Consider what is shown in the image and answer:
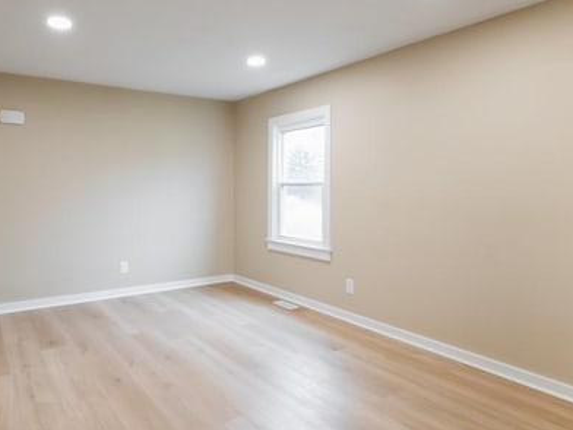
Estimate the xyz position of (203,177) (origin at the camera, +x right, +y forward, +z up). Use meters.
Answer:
(-1.06, 5.51, 0.47)

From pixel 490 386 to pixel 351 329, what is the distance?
1260 mm

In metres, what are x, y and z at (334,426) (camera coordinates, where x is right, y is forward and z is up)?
(0.24, 2.35, -1.11)

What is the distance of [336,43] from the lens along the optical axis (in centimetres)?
357

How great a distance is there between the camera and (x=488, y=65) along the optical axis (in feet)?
10.5

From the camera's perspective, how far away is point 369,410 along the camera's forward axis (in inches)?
100

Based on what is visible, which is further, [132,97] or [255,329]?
[132,97]

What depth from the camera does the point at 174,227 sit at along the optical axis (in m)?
5.26

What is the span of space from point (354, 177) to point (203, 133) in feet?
7.26

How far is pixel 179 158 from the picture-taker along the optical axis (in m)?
5.27

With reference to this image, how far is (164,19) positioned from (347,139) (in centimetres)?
199

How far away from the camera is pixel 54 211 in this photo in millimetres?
4332

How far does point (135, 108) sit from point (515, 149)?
12.3 ft

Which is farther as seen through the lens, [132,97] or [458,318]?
[132,97]

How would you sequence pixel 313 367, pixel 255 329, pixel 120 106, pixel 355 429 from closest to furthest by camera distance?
pixel 355 429, pixel 313 367, pixel 255 329, pixel 120 106

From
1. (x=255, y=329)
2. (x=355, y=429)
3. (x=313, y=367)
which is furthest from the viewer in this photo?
(x=255, y=329)

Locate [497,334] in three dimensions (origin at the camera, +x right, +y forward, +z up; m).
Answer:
(1.40, 3.17, -0.81)

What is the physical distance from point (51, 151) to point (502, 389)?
4.36m

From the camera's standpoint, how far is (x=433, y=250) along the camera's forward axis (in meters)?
3.57

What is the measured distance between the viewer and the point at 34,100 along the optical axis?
418 centimetres

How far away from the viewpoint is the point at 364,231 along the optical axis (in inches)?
161

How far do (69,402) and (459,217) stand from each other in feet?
9.48
